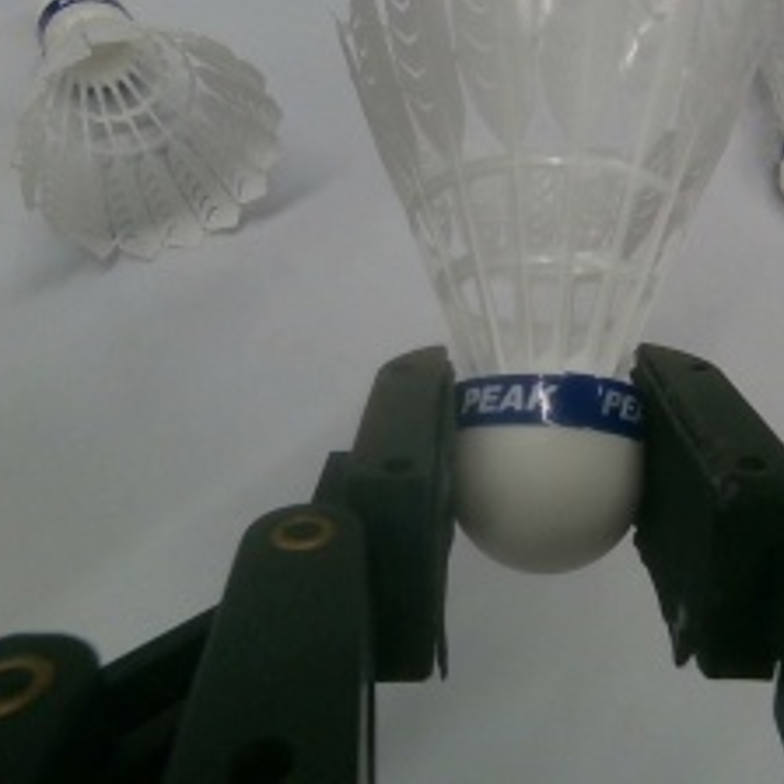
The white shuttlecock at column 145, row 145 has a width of 6.2cm.
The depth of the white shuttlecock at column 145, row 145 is 21.4cm.
